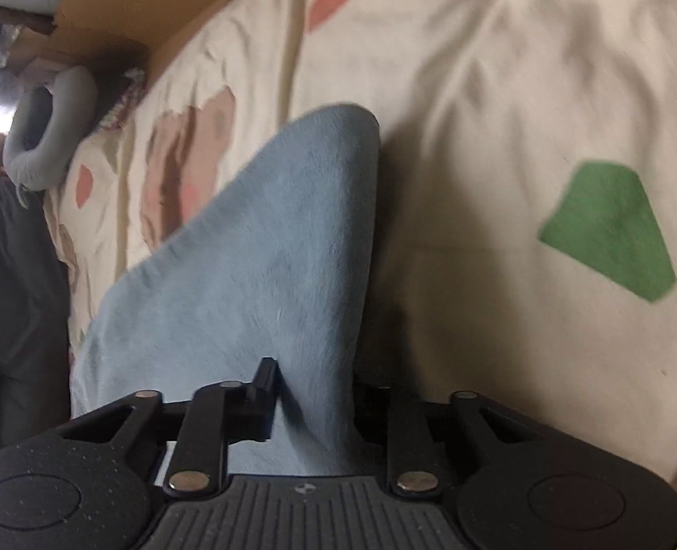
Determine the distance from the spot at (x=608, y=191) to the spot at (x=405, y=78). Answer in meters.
0.112 m.
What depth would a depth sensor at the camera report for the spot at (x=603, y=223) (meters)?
0.108 m.
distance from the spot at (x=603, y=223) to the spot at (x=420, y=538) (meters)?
0.113 m.
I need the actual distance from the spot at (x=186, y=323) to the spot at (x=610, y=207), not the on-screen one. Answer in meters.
0.240 m.
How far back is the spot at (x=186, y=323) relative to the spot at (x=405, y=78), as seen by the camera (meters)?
0.067 m.
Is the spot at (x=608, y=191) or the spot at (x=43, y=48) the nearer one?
The spot at (x=608, y=191).
